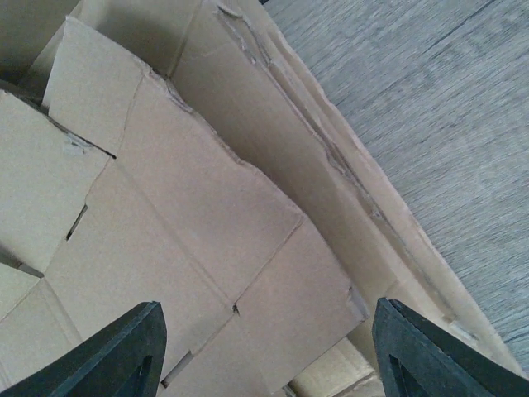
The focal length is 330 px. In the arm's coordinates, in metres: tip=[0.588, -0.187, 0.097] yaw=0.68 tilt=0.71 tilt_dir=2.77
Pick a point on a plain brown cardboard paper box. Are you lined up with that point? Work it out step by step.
Plain brown cardboard paper box: at (183, 227)
Going straight down, the gripper lands at: (299, 306)
Gap right in the picture ≈ -0.060 m
Gap up in the picture ≈ 0.033 m
Picture right, in the arm's axes = (cos(yaw), sin(yaw)) = (cos(0.68), sin(0.68)) = (0.778, 0.629)
Picture up, in the arm's axes = (-sin(yaw), cos(yaw)) = (-0.629, 0.778)
Move = gap right × picture right + gap up × picture up = -0.060 × (0.778, 0.629) + 0.033 × (-0.629, 0.778) = (-0.067, -0.012) m
Goal = tip + move = (0.588, -0.187) + (-0.067, -0.012) = (0.521, -0.199) m
Length of the move = √((-0.067)² + (-0.012)²) = 0.068 m
Lined up (within 0.02 m)? 0.068 ≥ 0.02, so no
